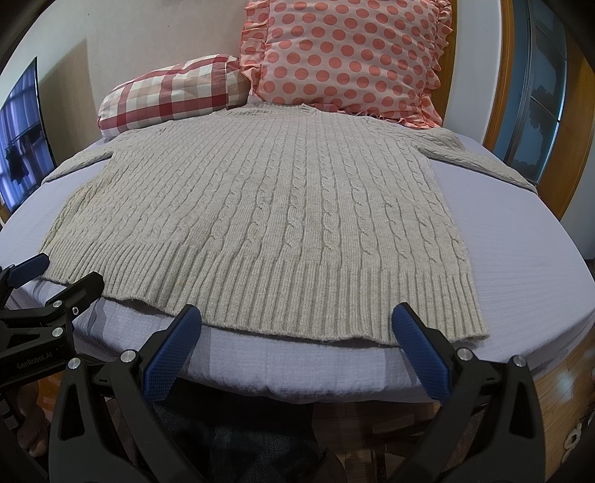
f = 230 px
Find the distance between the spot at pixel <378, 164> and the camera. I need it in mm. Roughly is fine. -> 236 mm.
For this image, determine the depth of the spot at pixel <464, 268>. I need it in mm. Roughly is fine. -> 124 mm.
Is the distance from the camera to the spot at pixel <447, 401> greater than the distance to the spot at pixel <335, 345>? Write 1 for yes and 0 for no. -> 0
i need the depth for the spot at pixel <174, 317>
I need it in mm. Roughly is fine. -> 109 mm.
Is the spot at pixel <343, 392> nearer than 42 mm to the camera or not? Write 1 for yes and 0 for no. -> 0
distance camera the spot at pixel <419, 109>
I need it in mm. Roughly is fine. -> 455 mm.
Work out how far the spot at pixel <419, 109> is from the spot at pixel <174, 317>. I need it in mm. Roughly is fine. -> 644 mm.
